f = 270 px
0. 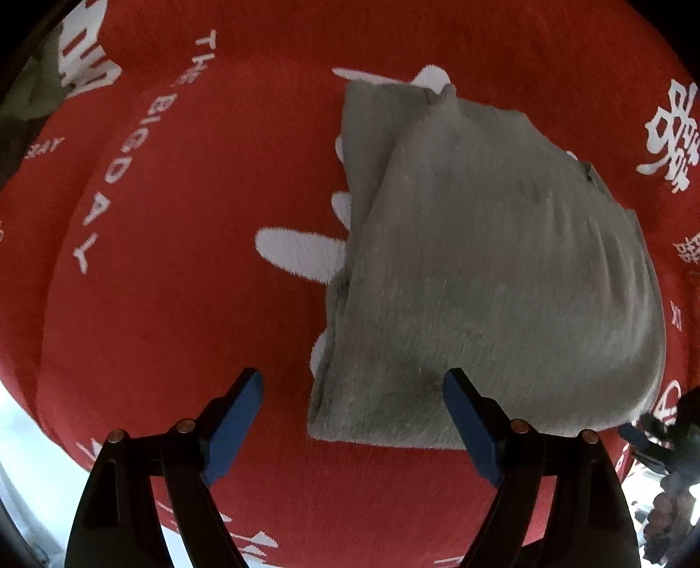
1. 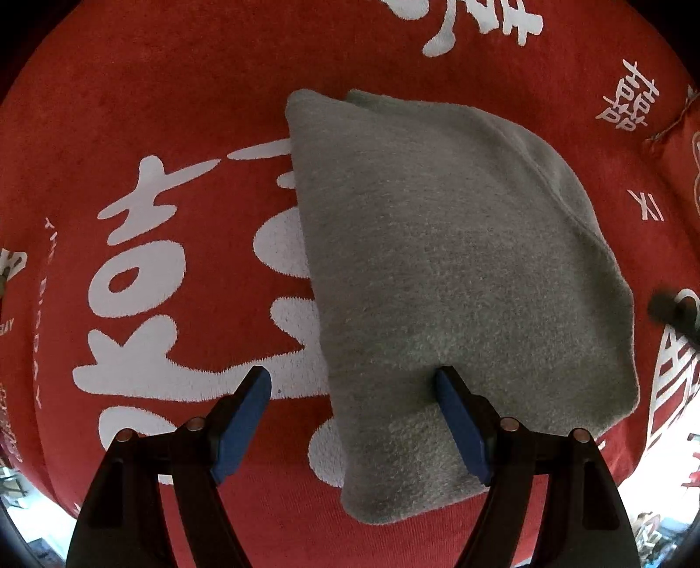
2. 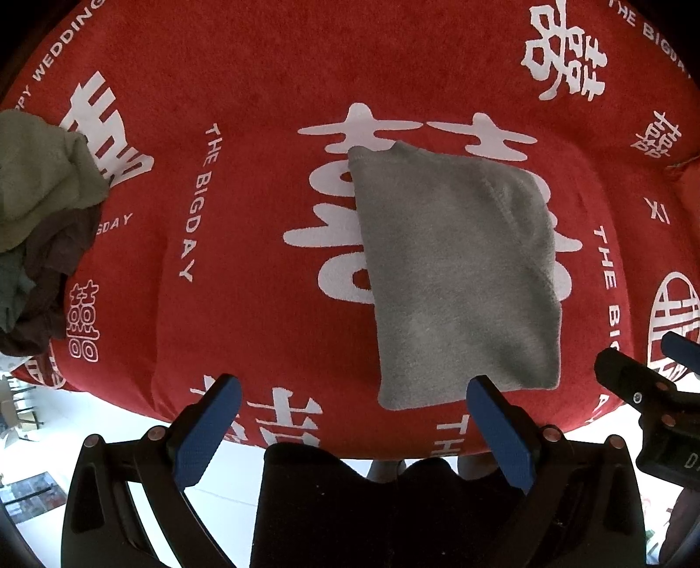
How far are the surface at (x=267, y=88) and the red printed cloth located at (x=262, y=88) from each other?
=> 0.8 cm.
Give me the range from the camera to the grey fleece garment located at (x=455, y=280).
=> 23.1 cm.
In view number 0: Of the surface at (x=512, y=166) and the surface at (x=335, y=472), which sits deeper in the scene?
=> The surface at (x=512, y=166).
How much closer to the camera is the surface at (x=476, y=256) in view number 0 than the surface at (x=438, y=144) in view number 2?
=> 17.0 cm.
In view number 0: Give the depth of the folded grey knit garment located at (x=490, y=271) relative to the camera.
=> 14.4 cm.
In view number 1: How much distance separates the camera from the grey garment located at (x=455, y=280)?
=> 12.3 cm.
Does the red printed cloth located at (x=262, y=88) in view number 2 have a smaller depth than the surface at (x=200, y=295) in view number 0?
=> No.
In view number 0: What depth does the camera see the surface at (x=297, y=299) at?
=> 13.8 cm.
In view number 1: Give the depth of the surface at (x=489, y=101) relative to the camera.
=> 19.5 cm.
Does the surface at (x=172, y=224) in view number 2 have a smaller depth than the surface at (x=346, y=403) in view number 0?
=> No.
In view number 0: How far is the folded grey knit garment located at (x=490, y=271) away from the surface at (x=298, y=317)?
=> 11.3 cm.
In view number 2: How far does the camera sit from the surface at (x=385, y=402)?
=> 23.2 cm.
